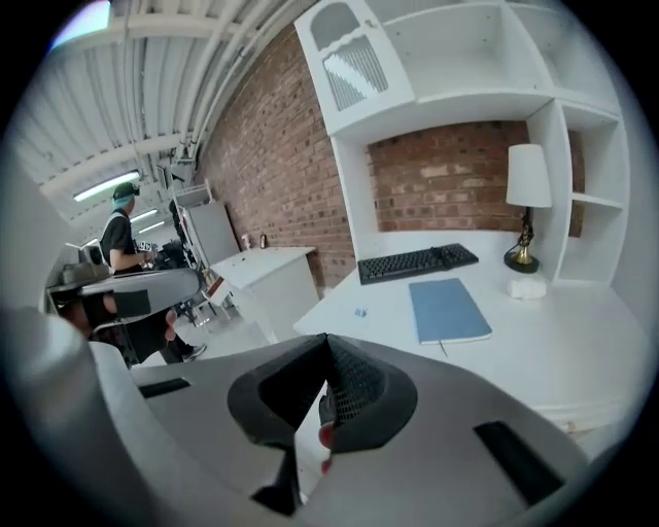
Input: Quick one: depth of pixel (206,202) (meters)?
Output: 2.533 m
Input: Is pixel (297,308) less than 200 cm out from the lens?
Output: Yes
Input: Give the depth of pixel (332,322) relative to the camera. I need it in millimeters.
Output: 379 mm
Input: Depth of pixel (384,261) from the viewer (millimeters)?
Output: 547 mm
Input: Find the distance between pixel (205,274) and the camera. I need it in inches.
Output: 60.3 in
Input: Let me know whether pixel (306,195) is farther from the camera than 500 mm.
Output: Yes
